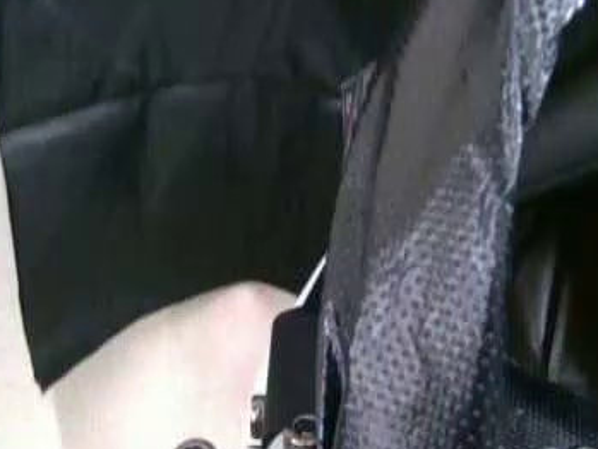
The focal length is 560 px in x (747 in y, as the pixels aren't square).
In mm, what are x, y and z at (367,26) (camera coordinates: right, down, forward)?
(42, -89, 345)

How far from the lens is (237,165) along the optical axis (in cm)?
38.6

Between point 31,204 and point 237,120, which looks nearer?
point 31,204

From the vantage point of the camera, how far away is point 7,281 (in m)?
0.355

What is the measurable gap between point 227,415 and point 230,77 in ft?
0.693

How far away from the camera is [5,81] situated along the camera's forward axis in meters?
0.268

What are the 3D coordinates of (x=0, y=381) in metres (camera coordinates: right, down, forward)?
(-0.204, 0.081, 0.373)

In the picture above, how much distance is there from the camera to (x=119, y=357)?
0.404m

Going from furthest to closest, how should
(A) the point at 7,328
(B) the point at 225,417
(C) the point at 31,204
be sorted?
(B) the point at 225,417 > (A) the point at 7,328 > (C) the point at 31,204

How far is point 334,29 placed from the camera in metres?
0.355

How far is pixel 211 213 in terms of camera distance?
0.390 m

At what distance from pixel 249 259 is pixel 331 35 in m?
0.136

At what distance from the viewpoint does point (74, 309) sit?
1.069ft

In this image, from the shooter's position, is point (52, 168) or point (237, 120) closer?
point (52, 168)

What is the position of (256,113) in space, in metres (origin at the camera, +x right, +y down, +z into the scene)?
(-0.028, -0.054, 0.376)

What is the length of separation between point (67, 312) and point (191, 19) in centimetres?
14.9

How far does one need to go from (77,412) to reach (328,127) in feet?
0.791

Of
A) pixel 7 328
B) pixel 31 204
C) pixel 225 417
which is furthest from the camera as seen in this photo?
pixel 225 417

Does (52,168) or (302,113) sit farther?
(302,113)

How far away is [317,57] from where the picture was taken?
0.362 m

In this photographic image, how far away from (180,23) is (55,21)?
76 millimetres

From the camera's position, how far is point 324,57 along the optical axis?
14.22 inches

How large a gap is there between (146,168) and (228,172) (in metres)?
0.058
